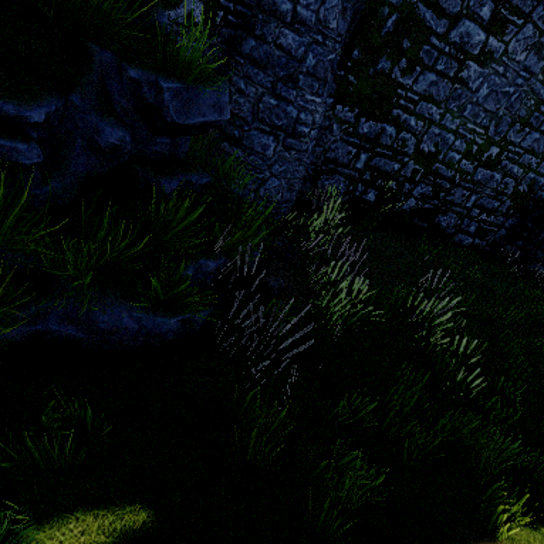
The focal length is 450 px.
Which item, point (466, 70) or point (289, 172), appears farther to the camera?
point (466, 70)

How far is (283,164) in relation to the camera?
10014 millimetres

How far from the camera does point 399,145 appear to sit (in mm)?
13123

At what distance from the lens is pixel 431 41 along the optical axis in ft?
38.0

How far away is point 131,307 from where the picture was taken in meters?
4.83

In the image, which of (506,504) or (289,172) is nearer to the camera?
(506,504)

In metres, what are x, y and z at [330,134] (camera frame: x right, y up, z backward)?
(1.45, 3.45, -12.07)

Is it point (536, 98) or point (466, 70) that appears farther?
point (536, 98)

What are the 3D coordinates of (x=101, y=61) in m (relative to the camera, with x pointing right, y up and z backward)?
(-1.88, 2.27, -5.16)

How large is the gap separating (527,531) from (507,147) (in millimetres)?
12059

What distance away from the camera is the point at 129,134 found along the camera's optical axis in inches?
225

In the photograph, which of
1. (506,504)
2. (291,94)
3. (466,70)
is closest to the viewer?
(506,504)

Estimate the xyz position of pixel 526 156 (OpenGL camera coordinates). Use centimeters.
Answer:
(810, 359, -1530)

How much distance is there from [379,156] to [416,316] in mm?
5253

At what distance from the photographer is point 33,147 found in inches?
167

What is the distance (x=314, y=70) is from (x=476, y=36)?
16.7 feet

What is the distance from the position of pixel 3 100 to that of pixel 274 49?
21.0 feet

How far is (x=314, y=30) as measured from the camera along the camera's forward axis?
30.6ft

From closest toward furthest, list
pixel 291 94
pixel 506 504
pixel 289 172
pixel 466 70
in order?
pixel 506 504, pixel 291 94, pixel 289 172, pixel 466 70

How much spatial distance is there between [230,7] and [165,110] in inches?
189

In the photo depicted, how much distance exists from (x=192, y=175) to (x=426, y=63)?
25.9 ft

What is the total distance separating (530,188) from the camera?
1637 cm

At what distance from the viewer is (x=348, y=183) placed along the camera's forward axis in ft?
43.6
